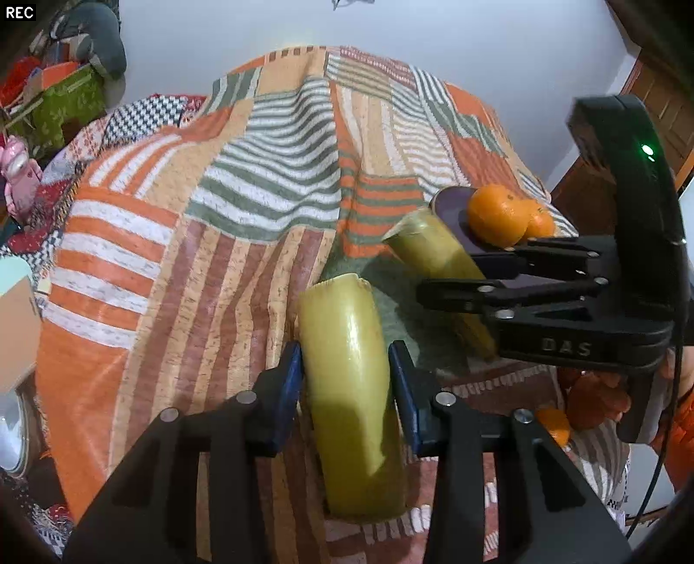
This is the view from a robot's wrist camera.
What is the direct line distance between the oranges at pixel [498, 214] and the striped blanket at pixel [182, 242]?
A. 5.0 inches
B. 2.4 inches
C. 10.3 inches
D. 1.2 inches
C.
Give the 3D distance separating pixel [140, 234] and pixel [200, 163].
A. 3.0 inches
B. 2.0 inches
A.
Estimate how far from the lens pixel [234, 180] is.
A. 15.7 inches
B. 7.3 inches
B.
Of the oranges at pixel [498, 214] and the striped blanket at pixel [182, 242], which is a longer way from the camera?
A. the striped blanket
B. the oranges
B.
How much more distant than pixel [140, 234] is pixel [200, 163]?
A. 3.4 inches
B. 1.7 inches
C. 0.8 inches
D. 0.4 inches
B.
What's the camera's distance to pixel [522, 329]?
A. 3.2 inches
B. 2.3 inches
A.
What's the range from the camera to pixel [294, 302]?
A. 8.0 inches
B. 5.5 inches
B.
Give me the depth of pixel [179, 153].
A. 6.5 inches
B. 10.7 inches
A.
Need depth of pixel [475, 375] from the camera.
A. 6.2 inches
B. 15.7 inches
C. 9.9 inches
A.
